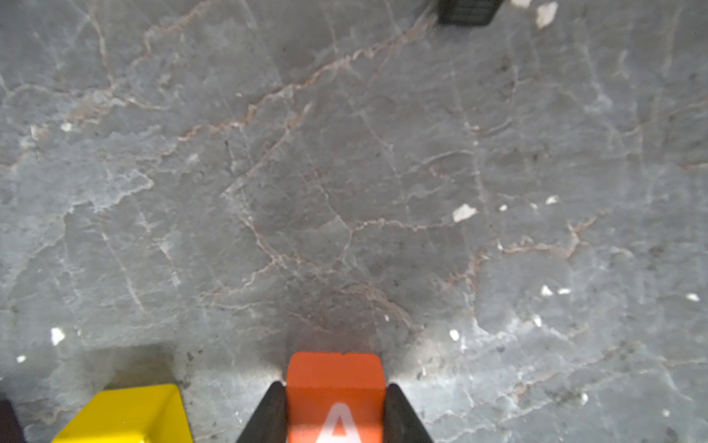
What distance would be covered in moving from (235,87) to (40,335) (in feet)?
0.33

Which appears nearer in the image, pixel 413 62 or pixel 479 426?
pixel 413 62

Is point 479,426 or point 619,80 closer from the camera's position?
point 619,80

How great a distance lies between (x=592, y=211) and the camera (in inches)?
3.66

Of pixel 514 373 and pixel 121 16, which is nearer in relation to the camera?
pixel 121 16

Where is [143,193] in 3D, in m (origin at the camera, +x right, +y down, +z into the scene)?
(-0.063, -0.008, 0.084)

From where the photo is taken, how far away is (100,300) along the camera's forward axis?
0.296 ft

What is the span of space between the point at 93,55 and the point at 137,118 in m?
0.02

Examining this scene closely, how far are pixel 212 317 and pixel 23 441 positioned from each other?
86 mm

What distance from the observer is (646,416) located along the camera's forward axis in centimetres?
11.0

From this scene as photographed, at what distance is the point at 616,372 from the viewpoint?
0.11m

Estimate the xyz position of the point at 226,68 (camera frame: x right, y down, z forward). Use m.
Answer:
(-0.035, -0.039, 0.079)

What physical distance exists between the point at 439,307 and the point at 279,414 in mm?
56

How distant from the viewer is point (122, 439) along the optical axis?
0.263 ft

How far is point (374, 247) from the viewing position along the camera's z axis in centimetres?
9.2

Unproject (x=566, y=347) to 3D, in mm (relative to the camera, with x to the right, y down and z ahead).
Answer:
(71, 40, 103)

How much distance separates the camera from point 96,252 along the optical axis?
0.09m

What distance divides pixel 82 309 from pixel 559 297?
0.509ft

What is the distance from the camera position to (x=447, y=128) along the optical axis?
85 mm

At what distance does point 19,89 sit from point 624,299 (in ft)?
0.62

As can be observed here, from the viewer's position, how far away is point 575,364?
0.10m
